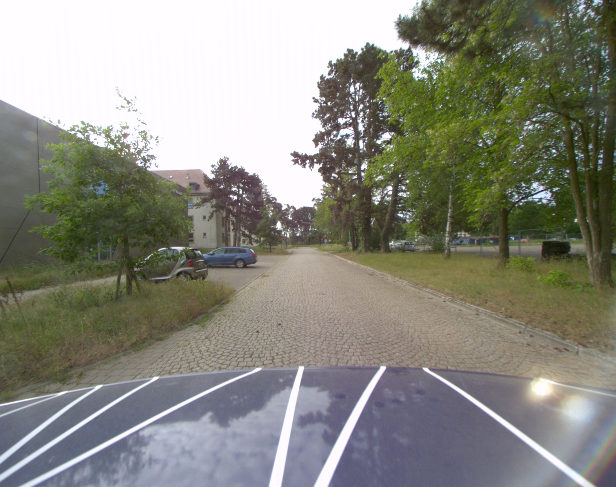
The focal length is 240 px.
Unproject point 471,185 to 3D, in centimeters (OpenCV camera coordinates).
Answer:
(608, -217, 924)

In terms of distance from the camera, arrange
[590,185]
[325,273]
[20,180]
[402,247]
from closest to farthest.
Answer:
1. [590,185]
2. [325,273]
3. [20,180]
4. [402,247]

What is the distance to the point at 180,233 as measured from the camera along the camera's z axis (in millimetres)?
6690

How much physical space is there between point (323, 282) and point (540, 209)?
798 cm

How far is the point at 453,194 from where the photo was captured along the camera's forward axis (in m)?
13.6

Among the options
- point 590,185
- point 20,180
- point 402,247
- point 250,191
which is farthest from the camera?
point 250,191

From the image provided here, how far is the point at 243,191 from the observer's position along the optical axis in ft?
142

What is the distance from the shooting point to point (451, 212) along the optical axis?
1388 centimetres

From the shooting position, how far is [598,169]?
241 inches

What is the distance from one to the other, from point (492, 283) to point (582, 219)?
2.62 metres

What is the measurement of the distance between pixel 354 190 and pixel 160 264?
46.4 feet

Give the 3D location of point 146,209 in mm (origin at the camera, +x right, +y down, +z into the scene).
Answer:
(-4441, -925, 6529)

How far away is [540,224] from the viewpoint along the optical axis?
8836 millimetres

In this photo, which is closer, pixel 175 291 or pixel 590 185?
pixel 590 185

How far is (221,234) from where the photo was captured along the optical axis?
166ft

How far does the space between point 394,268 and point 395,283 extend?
256 cm

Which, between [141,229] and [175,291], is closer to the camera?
[141,229]

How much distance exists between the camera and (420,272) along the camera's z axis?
10821mm

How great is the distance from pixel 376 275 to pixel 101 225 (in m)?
11.0

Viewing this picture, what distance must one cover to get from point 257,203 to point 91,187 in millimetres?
38943

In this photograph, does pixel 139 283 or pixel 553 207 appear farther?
pixel 553 207

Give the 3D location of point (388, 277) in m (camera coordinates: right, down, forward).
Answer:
(3.55, 1.52, 10.80)

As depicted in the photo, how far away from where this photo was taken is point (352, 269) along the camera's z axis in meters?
14.9
